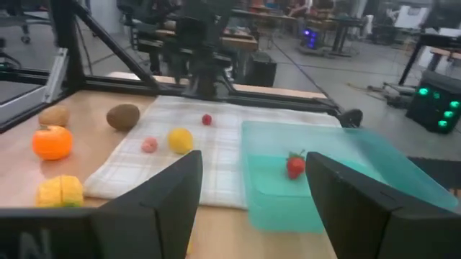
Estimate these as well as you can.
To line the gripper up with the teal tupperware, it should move 2.0 in to the right and 5.1 in down.
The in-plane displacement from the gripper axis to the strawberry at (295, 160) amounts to 3.9 in to the right and 5.1 in down.
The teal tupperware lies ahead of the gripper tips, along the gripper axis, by 4.9 in.
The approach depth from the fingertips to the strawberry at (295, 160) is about 9.7 in.
